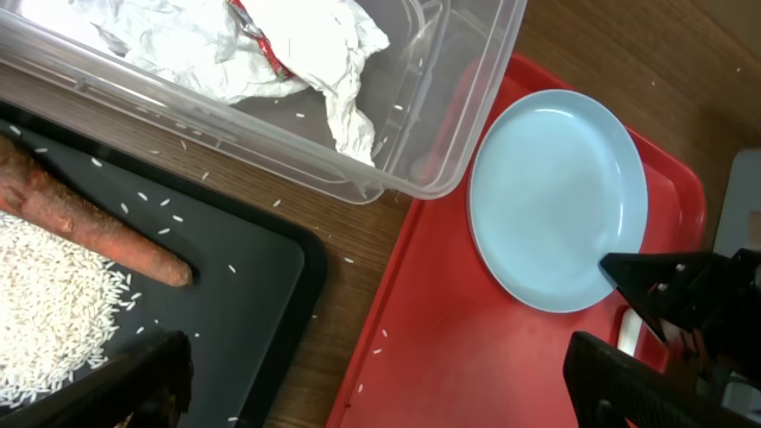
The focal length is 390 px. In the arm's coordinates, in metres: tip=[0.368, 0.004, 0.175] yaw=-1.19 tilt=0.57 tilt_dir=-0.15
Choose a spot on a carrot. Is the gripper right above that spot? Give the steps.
Carrot: at (82, 220)
Where the gripper would land: (298, 270)
Error right in the image ≈ -0.119 m
Error up in the image ≈ 0.033 m
Image right, in the arm's axes = (cos(yaw), sin(yaw)) = (cos(-1.19), sin(-1.19)) = (0.372, -0.928)
Image up, in the arm's axes = (-sin(yaw), cos(yaw)) = (0.928, 0.372)
Move = error right × image right + error up × image up = -0.119 × (0.372, -0.928) + 0.033 × (0.928, 0.372) = (-0.014, 0.123) m
Goal = tip + move = (0.368, 0.004) + (-0.014, 0.123) = (0.354, 0.127) m
Distance to move = √((-0.014)² + 0.123²) = 0.124 m
Lined up (within 0.02 m)? 0.124 ≥ 0.02, so no
